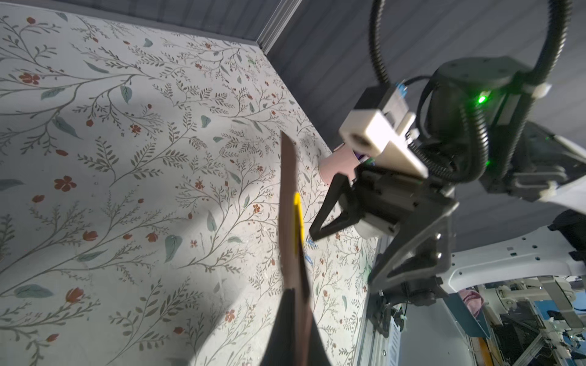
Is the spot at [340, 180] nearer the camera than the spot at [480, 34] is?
yep

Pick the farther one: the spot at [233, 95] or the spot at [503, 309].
spot at [503, 309]

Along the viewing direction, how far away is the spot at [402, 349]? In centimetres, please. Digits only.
48.4

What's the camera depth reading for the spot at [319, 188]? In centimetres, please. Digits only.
55.3

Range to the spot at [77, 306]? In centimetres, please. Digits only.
19.1

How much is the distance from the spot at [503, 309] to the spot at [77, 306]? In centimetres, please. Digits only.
163.9

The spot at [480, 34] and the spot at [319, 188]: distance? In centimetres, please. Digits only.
52.3

